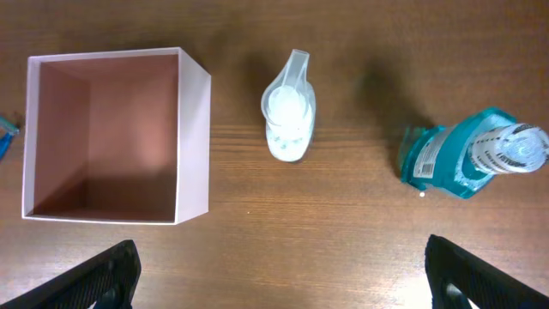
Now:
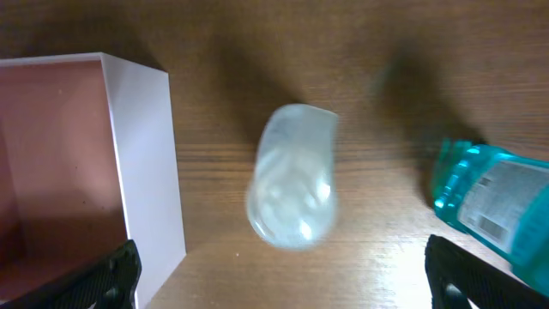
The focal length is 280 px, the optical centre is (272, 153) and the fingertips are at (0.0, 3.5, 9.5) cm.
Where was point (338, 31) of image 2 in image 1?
[328, 51]
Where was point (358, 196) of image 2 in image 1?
[343, 167]
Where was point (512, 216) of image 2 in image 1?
[436, 155]
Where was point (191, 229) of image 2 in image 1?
[214, 190]
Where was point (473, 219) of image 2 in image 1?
[420, 169]
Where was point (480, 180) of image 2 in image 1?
[426, 145]
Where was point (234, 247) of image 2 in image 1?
[246, 206]
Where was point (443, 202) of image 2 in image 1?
[405, 169]
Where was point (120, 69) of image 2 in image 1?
[189, 63]
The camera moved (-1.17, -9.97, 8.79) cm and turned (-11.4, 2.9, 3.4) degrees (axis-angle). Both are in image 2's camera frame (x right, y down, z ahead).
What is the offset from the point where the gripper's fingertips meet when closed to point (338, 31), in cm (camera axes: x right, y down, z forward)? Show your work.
Same point in image 1: (328, 51)
Lens distortion: small
Corrected for the turn = (328, 51) rotated by (11.4, -2.9, -3.4) degrees = (310, -20)
Parallax in y = -20 − 31 = -51 px
Pixels from centre = -20 − 153 = -173 px
Depth = (focal length × move down − pixels from centre × move ahead) ÷ parallax = (280 × (-9.97) − (-173) × 8.79) ÷ (-51) = (-2791.6 − (-1520.67)) ÷ (-51) = -1270.93 ÷ (-51) = 24.9 cm
Right of the camera ≈ 6.0 cm
Down from the camera ≈ -11.0 cm
Offset = (right, down, depth) − fingertips = (6.0, -11.0, 24.9) − (0.0, 3.5, 9.5) = (6.0, -14.5, 15.4) cm
Would closing now pinch that exact spot? no
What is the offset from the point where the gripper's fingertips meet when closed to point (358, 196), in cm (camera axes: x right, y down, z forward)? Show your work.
Same point in image 1: (343, 167)
Lens distortion: small
Corrected for the turn = (343, 167) rotated by (11.4, -2.9, -3.4) degrees = (328, 107)
Parallax in y = 107 − 196 = -89 px
Pixels from centre = 107 − 153 = -46 px
Depth = (focal length × move down − pixels from centre × move ahead) ÷ parallax = (280 × (-9.97) − (-46) × 8.79) ÷ (-89) = (-2791.6 − (-404.34)) ÷ (-89) = -2387.26 ÷ (-89) = 26.8 cm
Right of the camera = (x − centre x) × depth ÷ focal length = (358 − 272) × 26.8 ÷ 280 = 8.2 cm
Down from the camera = (y − centre y) × depth ÷ focal length = (196 − 153) × 26.8 ÷ 280 = 4.1 cm
Offset = (right, down, depth) − fingertips = (8.2, 4.1, 26.8) − (0.0, 3.5, 9.5) = (8.2, 0.6, 17.3) cm
Would closing now pinch that exact spot? no
